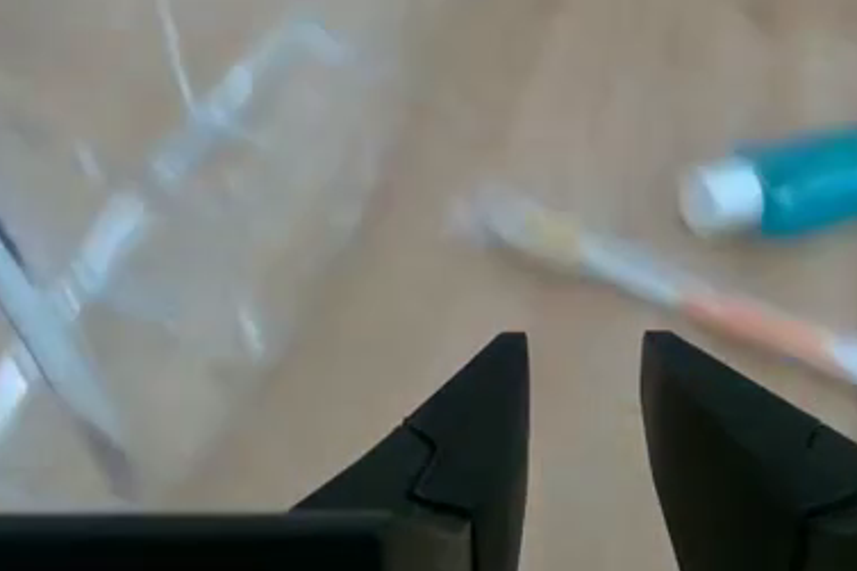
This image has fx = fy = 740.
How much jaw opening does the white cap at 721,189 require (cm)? ~3.0 centimeters
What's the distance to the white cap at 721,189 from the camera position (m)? ~0.258 meters
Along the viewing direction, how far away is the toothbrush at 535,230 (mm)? ~252 millimeters
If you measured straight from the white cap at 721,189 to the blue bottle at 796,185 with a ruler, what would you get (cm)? ~3.1 centimeters
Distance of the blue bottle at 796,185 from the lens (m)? ~0.267 meters
